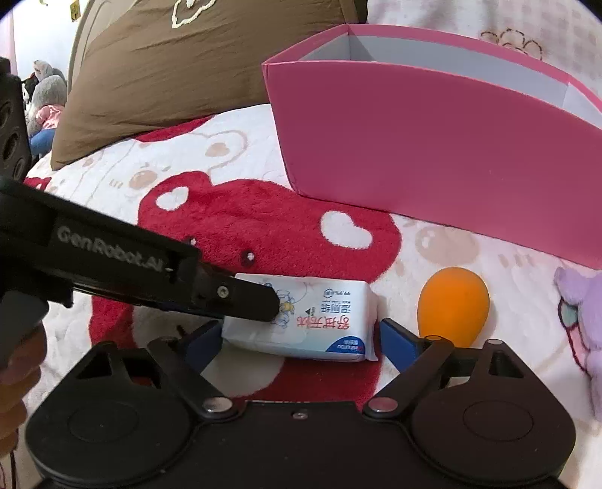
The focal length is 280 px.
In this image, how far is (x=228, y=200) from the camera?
0.737ft

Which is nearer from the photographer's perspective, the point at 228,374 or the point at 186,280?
the point at 186,280

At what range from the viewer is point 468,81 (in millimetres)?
98

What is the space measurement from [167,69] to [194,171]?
20.9 cm

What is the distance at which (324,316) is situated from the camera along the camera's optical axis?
0.418 ft

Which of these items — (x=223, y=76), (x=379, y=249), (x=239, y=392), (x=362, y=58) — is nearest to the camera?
(x=239, y=392)

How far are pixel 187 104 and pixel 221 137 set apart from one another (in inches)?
4.37

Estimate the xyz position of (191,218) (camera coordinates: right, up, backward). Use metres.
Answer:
(-0.090, 0.035, -0.222)

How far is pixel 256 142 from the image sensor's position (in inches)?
10.96

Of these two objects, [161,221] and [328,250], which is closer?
[328,250]

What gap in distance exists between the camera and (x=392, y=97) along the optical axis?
12.6cm

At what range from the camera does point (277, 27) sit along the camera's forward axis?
260 mm

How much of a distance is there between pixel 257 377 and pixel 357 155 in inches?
5.71

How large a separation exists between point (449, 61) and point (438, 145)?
0.20 meters

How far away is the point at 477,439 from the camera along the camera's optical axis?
4.0cm

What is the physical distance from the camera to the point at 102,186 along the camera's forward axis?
30.1 cm

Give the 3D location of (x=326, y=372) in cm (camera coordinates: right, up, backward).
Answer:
(1.4, -5.7, -13.6)

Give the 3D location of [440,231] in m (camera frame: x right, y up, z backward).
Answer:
(0.100, 0.021, -0.181)

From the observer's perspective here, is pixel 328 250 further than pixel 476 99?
Yes

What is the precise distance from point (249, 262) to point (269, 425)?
138 mm

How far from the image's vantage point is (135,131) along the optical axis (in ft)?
1.20

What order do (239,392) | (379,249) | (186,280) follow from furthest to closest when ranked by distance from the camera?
(379,249) → (239,392) → (186,280)

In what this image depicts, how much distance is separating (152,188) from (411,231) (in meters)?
0.26
